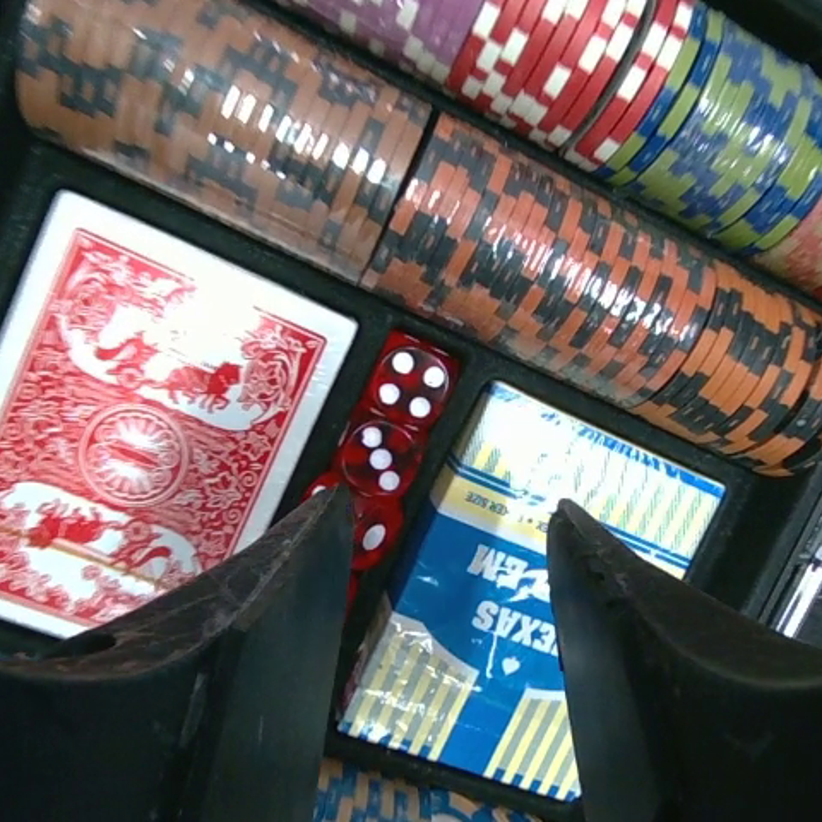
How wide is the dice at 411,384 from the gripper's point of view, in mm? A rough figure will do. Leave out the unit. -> 17
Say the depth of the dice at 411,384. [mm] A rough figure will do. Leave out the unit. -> 164
